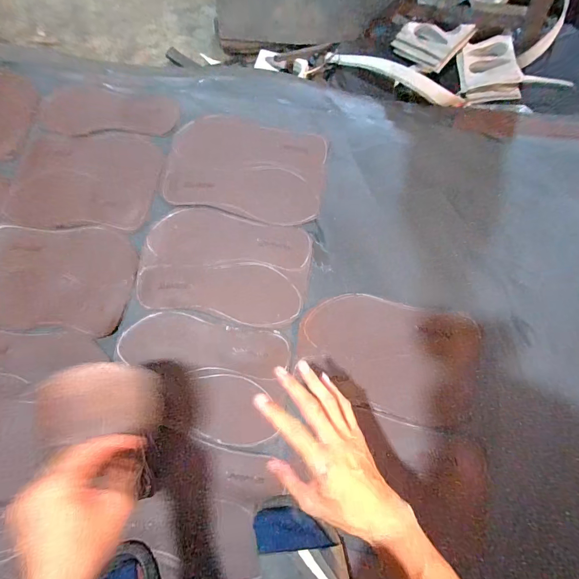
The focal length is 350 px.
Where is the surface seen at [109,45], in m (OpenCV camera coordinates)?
(-0.394, -0.534, 0.763)

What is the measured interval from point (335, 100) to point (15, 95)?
23.78 inches

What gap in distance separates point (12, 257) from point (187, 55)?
523mm

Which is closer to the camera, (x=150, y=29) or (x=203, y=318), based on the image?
(x=203, y=318)

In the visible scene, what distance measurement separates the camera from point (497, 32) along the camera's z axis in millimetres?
697

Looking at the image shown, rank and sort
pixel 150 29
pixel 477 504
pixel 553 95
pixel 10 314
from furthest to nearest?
pixel 150 29
pixel 553 95
pixel 10 314
pixel 477 504

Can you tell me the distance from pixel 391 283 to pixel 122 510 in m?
0.449

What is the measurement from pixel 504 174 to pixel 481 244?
0.420 feet

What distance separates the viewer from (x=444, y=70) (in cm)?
69.7

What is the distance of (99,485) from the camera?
1.032 ft

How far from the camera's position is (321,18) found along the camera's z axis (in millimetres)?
739

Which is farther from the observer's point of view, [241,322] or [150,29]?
[150,29]

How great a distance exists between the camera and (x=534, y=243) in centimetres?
53.5

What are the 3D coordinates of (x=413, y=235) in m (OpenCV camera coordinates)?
(0.198, -0.086, 0.557)

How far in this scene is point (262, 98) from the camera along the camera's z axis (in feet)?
1.992

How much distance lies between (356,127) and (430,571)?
61.1cm

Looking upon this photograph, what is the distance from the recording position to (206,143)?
1.929 ft

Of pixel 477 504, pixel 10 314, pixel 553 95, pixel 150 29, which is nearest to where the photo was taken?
pixel 477 504

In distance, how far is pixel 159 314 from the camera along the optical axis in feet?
1.778

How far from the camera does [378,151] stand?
0.594 meters

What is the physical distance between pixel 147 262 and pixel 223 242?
0.407 ft

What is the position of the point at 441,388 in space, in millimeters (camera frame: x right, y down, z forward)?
(221, 144, 508)
